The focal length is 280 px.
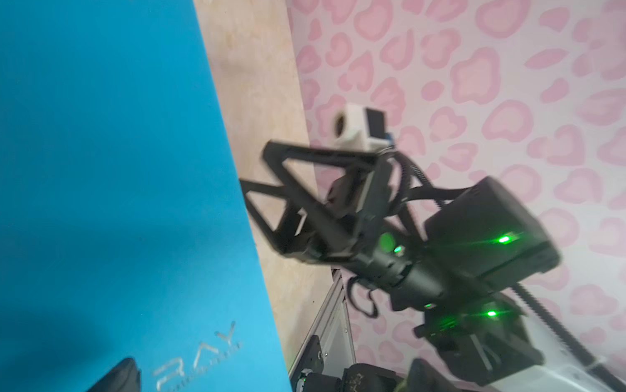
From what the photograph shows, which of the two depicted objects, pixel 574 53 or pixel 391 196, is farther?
pixel 574 53

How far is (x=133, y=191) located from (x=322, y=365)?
0.533 m

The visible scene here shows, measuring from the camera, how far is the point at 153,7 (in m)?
0.132

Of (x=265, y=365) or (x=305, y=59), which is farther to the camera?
(x=305, y=59)

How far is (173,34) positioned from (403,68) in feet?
1.776

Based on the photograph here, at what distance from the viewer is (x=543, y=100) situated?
0.551 m

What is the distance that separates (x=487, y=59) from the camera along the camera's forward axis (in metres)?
0.558

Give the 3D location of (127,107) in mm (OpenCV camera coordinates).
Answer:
(-80, -36, 112)

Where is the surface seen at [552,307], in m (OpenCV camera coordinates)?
(0.468, 0.211, 0.623)

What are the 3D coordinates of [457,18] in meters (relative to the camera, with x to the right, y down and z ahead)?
(0.248, -0.289, 0.555)

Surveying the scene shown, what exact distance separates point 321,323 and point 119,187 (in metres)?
0.534

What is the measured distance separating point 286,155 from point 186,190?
0.075 m

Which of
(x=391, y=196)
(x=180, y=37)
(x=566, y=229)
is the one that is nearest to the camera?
(x=180, y=37)

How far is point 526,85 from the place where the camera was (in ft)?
1.812

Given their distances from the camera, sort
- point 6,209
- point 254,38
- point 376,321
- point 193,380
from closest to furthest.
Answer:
1. point 6,209
2. point 193,380
3. point 254,38
4. point 376,321

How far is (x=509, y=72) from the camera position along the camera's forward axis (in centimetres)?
55.5

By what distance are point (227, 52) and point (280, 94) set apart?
148 millimetres

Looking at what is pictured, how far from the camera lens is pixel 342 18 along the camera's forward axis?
604 mm

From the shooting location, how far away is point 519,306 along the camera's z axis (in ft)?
0.870

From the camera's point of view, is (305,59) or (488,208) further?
(305,59)

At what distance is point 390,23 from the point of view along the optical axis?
585 millimetres

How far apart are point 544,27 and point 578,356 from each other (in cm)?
47.9

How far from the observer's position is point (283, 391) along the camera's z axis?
16.1 cm
